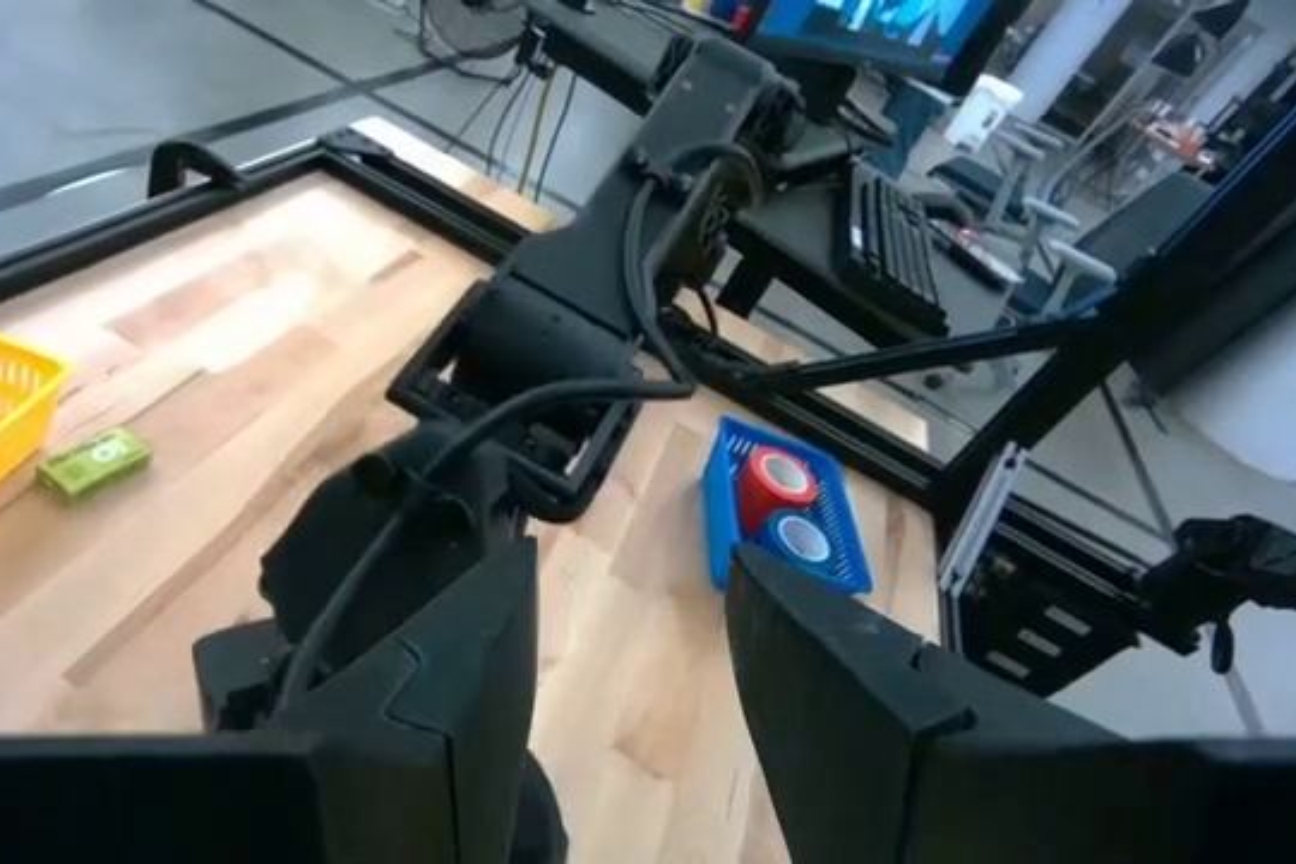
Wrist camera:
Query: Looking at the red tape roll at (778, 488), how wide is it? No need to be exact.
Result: About 54mm across.
